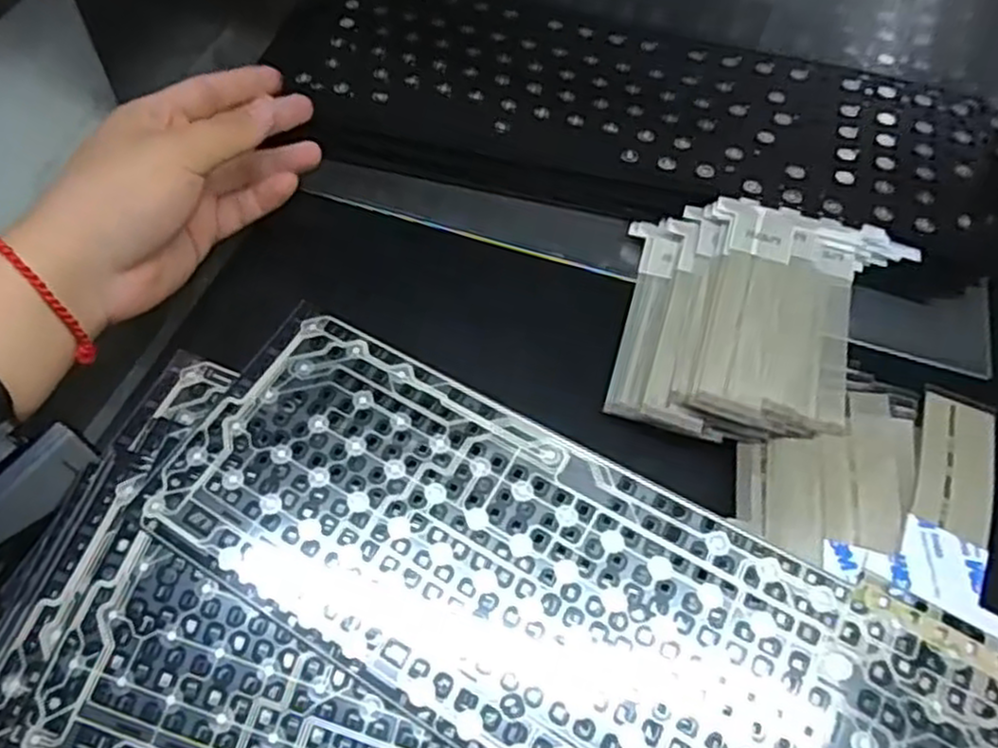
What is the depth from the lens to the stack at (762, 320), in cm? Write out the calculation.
Edges: (638, 259), (917, 257)
True span across the line of sight ≈ 12.9 cm
Span in pixels = √((917 − 638)² + (259 − 257)²) = 279 px
Focal length ≈ 750 px
Depth = focal length × true span ÷ span in pixels = 750 × 12.9 ÷ 279 = 34.7 cm
